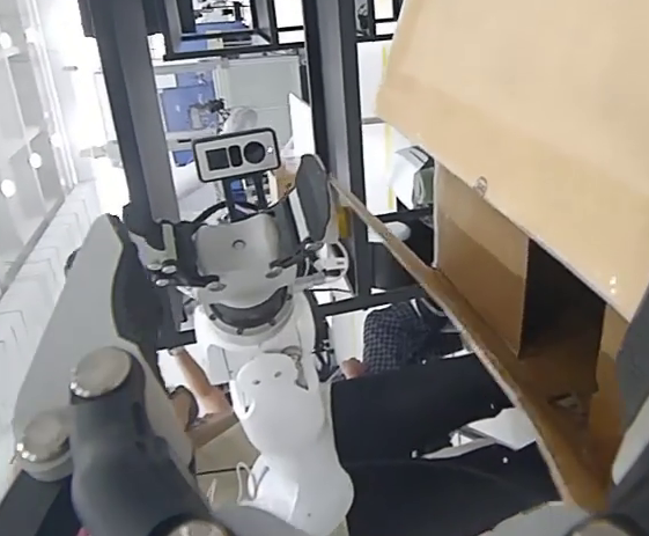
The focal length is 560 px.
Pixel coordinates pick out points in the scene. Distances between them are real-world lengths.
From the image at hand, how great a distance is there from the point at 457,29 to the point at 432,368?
0.924m

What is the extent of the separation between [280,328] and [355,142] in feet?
1.439

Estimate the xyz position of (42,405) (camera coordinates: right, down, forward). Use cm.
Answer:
(-4.0, 1.9, 9.2)

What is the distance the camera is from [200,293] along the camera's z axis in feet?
1.349

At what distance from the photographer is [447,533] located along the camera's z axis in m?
0.993

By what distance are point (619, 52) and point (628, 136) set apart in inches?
1.10

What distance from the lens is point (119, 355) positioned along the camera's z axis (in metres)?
0.091

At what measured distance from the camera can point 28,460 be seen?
0.087 meters

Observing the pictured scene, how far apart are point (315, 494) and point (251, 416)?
0.120 meters

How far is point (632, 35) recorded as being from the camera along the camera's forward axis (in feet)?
0.491

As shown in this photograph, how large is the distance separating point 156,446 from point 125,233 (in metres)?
0.047

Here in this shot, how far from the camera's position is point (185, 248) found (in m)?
0.394

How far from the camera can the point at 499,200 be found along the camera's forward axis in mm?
206

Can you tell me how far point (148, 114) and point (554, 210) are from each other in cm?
83.8

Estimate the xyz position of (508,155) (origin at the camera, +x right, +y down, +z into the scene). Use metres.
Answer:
(0.069, -0.039, 0.208)

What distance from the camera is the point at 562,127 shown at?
7.11 inches

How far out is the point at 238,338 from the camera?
0.493 meters

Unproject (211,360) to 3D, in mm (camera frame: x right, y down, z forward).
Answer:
(-95, 81, 524)
